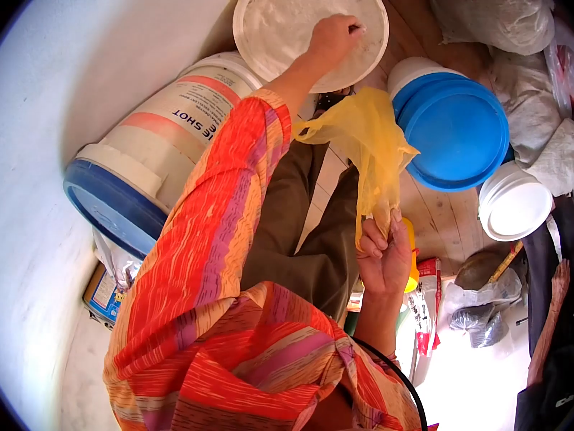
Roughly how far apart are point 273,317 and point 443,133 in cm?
50.0

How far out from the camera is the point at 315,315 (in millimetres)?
217

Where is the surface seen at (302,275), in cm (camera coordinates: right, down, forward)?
(3.4, 13.8, 49.0)

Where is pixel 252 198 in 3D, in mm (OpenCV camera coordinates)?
(-34, -17, 216)

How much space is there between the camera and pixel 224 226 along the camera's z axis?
175 mm

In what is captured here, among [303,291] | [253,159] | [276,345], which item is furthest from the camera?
[303,291]

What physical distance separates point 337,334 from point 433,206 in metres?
1.08

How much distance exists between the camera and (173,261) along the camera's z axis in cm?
14.0

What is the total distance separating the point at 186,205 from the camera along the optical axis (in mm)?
179

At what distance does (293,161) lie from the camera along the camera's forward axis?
2.033 feet

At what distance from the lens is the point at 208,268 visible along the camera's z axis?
0.15 metres

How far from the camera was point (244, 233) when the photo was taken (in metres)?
0.19

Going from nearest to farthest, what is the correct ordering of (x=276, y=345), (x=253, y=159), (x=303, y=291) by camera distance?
(x=276, y=345) → (x=253, y=159) → (x=303, y=291)

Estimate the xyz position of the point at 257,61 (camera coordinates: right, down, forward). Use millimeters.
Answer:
(-70, -354, 416)

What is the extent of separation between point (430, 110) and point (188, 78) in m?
0.51

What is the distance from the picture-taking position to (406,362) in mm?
1312

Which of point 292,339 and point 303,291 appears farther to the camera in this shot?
point 303,291

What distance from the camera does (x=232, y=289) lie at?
0.15 m

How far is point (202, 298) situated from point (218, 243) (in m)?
0.05

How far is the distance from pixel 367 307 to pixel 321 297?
0.691ft

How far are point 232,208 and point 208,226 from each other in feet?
0.09

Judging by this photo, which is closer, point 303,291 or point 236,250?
point 236,250
